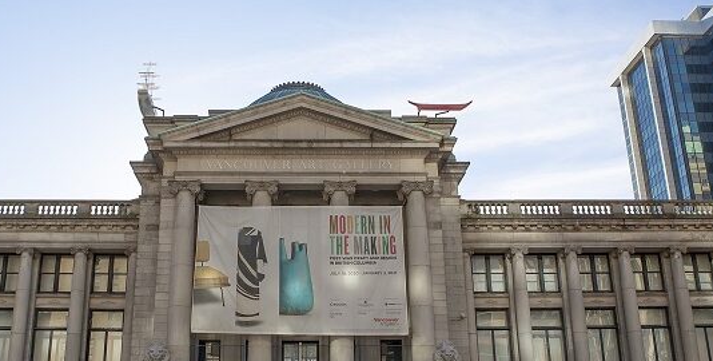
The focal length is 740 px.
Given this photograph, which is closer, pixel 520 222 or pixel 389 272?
pixel 389 272

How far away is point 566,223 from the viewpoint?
4168 centimetres

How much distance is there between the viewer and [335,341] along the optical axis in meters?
34.7

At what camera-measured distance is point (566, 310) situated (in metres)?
40.7

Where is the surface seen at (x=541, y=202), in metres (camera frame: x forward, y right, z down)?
(42.67, 10.38, 1.25)

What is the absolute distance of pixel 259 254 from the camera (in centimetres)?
3494

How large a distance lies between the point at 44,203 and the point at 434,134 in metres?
21.7

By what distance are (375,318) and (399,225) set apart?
4757mm

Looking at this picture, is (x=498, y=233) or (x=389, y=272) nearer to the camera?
(x=389, y=272)

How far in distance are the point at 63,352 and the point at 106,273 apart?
4667 mm

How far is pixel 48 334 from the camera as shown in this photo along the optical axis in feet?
126

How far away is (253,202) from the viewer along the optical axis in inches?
1445

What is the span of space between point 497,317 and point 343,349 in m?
10.3

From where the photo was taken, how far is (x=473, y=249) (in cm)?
4109

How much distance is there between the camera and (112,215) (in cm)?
3997

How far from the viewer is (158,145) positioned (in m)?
37.3

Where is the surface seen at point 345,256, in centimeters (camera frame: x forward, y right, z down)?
(3522, -55, 357)

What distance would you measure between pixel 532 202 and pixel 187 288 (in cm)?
1986

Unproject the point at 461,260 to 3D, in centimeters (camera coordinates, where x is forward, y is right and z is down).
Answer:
(3845, 534, 407)

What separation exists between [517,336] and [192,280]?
1738cm

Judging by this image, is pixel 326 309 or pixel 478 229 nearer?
pixel 326 309
